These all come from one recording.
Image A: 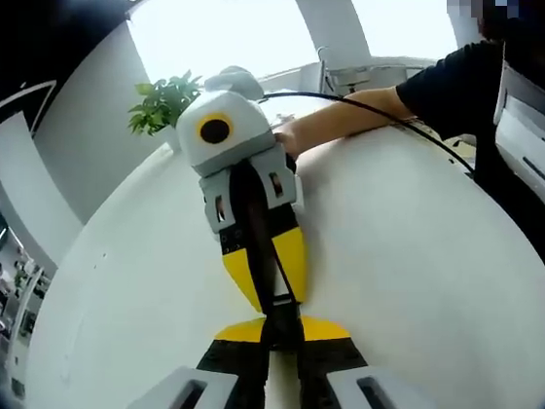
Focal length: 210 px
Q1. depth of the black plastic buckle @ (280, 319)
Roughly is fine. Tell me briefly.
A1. I'd estimate 12 cm.

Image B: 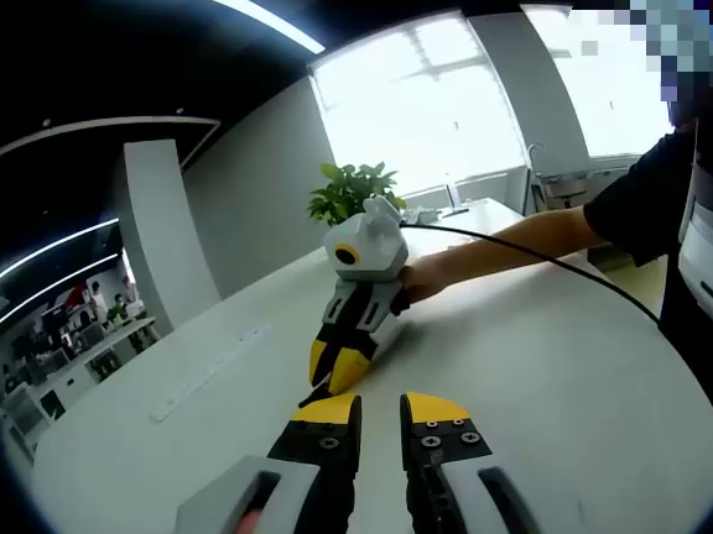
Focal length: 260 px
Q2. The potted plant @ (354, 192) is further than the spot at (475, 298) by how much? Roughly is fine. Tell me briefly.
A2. Around 59 cm deeper.

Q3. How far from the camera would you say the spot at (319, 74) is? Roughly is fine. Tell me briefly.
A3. Approximately 217 cm.

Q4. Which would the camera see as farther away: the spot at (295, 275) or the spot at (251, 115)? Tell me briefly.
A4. The spot at (251, 115).

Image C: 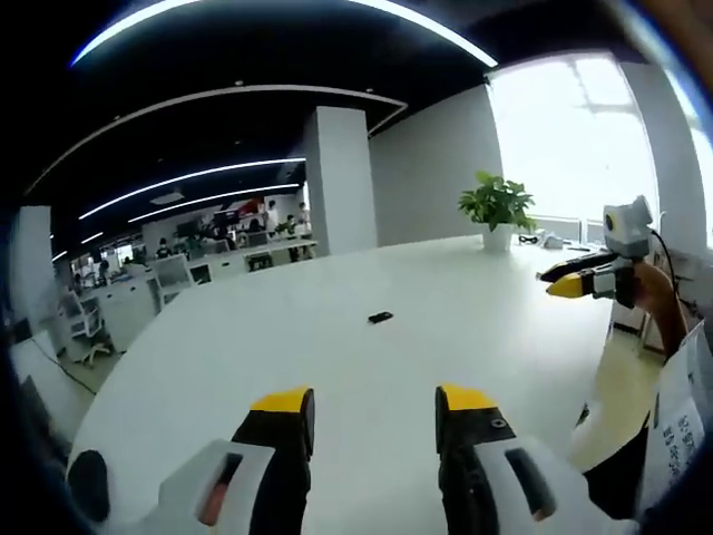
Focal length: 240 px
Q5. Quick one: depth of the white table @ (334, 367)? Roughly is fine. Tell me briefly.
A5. Estimated at 29 cm.

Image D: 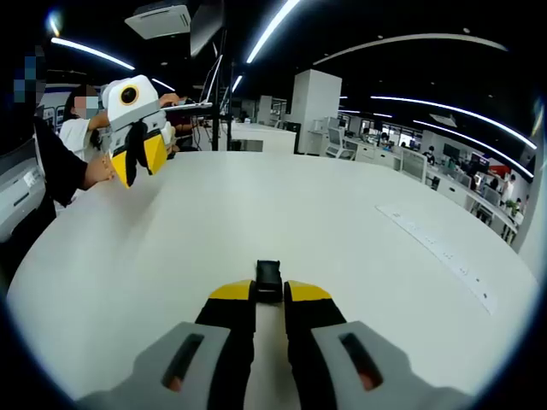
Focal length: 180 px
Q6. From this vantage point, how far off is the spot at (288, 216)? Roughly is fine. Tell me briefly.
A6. 24 cm.

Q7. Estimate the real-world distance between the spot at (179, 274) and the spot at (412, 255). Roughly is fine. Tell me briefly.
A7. About 26 cm.

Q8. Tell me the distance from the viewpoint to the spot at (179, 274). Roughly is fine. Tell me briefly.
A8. The camera is 13 cm from the spot at (179, 274).

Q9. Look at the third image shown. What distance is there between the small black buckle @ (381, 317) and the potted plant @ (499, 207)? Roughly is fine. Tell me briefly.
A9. It comes to 77 cm.

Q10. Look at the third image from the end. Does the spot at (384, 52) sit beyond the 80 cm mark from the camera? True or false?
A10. True

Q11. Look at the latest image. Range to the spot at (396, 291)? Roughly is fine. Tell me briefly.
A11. It's 13 cm away.

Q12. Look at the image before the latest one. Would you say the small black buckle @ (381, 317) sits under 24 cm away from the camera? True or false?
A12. False

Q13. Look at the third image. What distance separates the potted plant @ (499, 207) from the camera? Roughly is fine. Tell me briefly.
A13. Approximately 84 cm.

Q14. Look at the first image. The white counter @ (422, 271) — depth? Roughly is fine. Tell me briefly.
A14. I'd say 12 cm.

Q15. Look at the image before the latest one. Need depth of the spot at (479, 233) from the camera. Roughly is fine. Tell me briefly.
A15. Estimated at 245 cm.

